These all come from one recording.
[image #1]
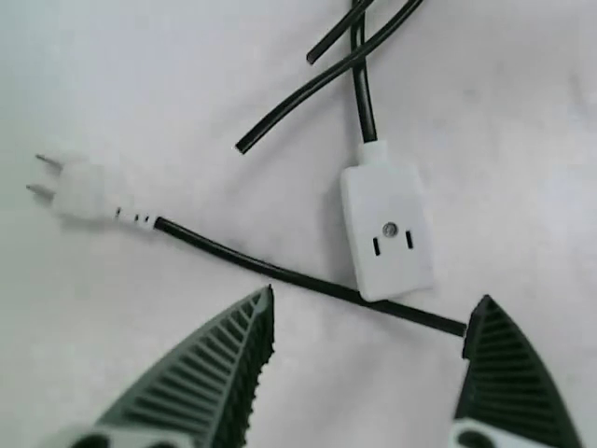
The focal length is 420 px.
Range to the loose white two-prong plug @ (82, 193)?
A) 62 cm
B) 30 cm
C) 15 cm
C
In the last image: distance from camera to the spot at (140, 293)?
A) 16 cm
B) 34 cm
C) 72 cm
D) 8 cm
A
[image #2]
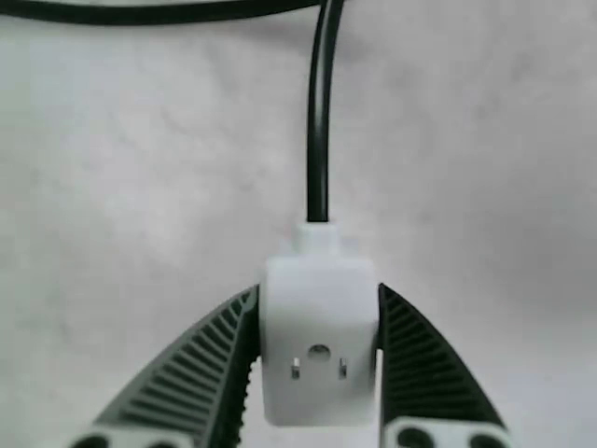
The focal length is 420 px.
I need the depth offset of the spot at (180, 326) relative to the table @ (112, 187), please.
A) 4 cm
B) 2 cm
B
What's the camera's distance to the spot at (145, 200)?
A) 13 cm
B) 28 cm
A
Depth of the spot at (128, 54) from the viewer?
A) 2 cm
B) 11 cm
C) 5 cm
B
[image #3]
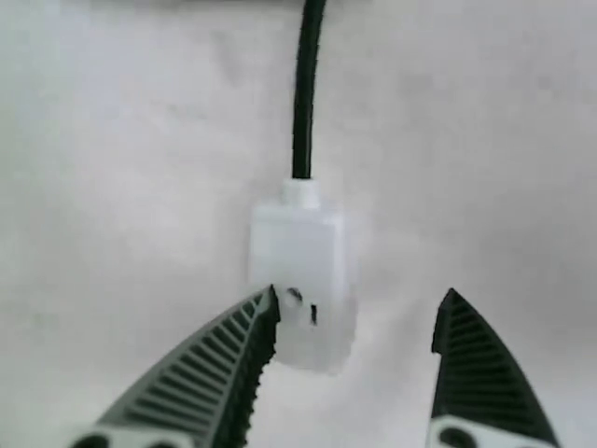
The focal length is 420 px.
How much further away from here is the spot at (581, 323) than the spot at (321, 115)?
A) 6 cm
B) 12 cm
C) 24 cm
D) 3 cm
D
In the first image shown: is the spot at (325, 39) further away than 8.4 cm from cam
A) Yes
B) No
A
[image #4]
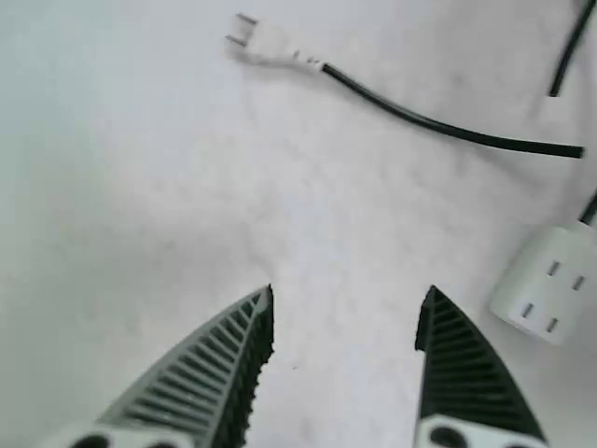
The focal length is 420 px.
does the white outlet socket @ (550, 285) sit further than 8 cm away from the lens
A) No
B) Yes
B
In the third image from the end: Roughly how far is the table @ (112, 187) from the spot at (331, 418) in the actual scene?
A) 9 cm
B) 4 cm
A
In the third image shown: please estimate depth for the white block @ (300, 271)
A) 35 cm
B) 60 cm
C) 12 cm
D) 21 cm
C
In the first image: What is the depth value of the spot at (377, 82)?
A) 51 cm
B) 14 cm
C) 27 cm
B
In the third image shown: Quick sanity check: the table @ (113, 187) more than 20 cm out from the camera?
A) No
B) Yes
A
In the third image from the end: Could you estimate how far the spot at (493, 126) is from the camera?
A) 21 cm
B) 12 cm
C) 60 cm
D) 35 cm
B
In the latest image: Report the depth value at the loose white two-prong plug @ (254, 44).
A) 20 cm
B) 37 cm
A
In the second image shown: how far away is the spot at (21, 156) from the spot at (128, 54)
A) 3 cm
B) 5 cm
B
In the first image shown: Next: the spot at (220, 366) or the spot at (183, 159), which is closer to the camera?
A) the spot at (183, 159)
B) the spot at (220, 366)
B
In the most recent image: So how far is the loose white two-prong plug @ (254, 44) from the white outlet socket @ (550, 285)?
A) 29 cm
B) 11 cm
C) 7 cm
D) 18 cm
D
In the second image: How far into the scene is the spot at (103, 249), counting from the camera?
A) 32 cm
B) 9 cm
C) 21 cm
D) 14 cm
D
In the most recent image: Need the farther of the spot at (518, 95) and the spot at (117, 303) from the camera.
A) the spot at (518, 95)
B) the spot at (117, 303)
B
